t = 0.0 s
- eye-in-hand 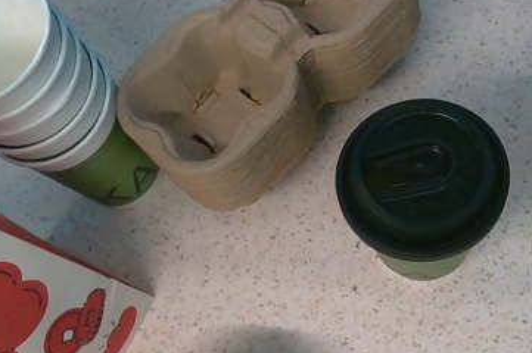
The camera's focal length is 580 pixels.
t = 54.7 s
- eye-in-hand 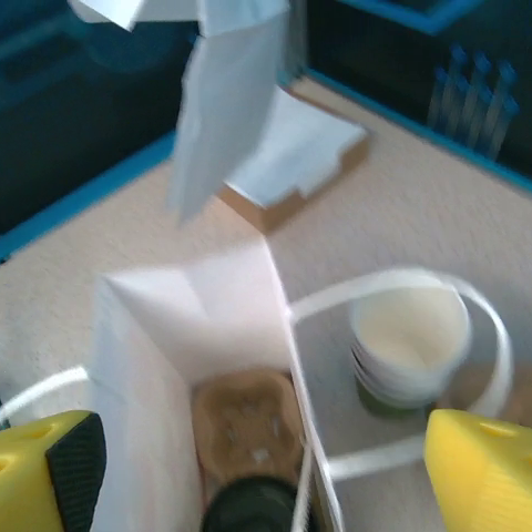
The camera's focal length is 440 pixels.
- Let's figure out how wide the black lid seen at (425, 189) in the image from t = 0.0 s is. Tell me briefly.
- Somewhere near 8.8 cm.
